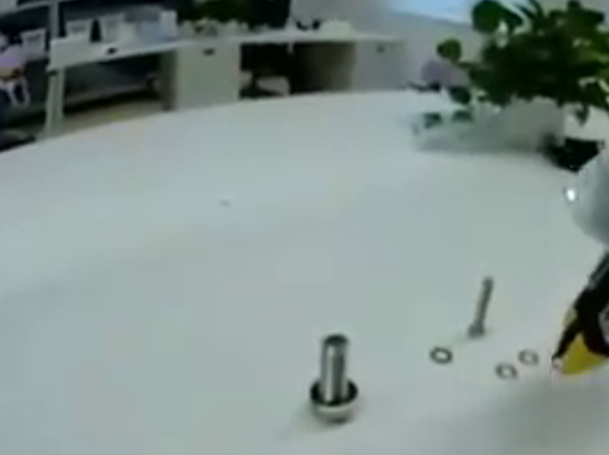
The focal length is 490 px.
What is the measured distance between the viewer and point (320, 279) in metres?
0.509

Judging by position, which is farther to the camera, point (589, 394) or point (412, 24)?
point (412, 24)

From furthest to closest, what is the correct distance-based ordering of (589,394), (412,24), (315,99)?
1. (412,24)
2. (315,99)
3. (589,394)

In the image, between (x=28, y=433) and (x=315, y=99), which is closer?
(x=28, y=433)

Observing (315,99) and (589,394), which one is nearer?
(589,394)

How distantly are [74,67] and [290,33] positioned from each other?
2.541 metres

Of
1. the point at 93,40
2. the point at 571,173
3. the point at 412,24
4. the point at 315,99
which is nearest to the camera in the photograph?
the point at 571,173

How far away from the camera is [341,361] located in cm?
32.2

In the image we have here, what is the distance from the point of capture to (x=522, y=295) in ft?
1.601

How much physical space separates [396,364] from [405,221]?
27.4cm

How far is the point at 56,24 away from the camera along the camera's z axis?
439.8 cm

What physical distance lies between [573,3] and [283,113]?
69.8 cm

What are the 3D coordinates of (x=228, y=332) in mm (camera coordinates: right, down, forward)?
(-70, 92, 433)

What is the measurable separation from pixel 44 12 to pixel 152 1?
3.912 ft

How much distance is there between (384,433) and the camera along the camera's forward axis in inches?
12.92

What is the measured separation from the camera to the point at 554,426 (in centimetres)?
32.3

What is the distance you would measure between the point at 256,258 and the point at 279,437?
0.251m

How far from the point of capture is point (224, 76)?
3.033 metres

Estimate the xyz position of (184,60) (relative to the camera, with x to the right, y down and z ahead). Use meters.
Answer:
(-0.778, -1.063, 2.905)

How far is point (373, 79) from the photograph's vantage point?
11.298ft

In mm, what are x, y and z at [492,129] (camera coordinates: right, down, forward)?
(381, -216, 954)

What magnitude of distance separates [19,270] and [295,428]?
0.423 meters

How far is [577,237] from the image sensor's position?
61.9 centimetres
